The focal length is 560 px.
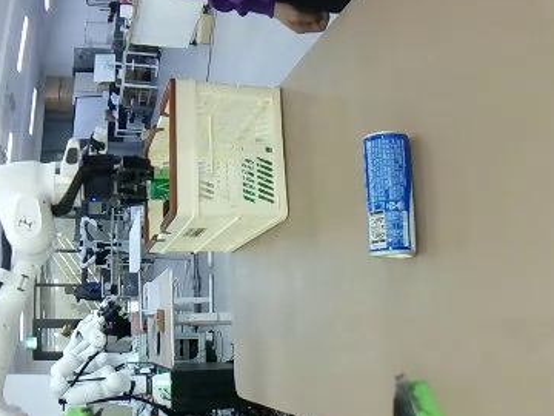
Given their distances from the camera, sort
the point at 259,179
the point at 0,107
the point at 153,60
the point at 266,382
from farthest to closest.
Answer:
1. the point at 153,60
2. the point at 0,107
3. the point at 266,382
4. the point at 259,179

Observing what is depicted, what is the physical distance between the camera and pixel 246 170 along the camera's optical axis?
3.065ft

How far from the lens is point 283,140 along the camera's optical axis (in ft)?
3.35

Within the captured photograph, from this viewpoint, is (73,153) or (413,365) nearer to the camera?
(413,365)

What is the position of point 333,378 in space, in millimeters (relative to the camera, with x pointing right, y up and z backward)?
(84, -248, -787)

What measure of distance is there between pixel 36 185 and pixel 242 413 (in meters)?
2.38

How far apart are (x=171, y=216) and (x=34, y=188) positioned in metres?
0.27

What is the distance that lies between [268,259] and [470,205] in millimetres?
646

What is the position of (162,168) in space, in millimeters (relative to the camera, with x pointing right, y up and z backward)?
(-213, 75, -1025)

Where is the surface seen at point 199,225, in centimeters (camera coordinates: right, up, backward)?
(-13.7, -3.1, -97.9)

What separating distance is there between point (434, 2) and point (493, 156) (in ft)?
0.74

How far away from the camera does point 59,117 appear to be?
16.017ft

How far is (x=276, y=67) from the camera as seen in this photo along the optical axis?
9.549 feet

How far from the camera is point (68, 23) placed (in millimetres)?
5014

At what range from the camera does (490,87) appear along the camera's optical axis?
0.51 metres

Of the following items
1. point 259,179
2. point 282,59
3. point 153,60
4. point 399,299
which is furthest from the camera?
point 153,60

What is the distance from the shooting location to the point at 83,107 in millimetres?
4956

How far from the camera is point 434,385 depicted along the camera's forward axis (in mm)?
551

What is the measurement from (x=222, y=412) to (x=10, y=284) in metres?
2.27

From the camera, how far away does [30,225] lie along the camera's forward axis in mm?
940

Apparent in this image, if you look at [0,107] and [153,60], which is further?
[153,60]

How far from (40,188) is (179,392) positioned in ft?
7.18

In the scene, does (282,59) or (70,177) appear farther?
(282,59)
